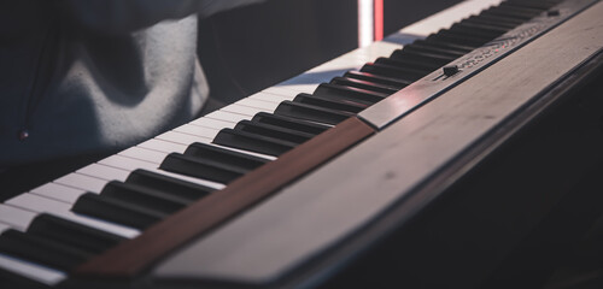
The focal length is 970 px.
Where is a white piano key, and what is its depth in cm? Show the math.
Position in the image: (68, 214)
Edges: (7, 204), (139, 234)
Apparent size = sqrt((139 - 7)^2 + (234 - 204)^2) = 135 px
Actual size ≈ 8.5 cm
Depth = focal length * actual size / apparent size = 970 * 8.5 / 135 = 61.1 cm
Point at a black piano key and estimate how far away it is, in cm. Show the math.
Position in the image: (116, 211)
Edges: (76, 202), (163, 218)
Apparent size = sqrt((163 - 76)^2 + (218 - 202)^2) = 88 px
Actual size ≈ 5.5 cm
Depth = focal length * actual size / apparent size = 970 * 5.5 / 88 = 60.6 cm
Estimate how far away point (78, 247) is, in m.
0.579
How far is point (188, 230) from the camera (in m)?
0.550
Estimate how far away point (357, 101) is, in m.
0.781
